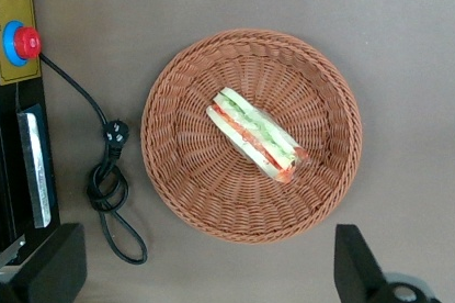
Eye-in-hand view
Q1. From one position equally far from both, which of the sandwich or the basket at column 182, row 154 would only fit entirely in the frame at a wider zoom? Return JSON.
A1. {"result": "the basket"}

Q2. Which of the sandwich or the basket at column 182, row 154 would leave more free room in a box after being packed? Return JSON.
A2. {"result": "the sandwich"}

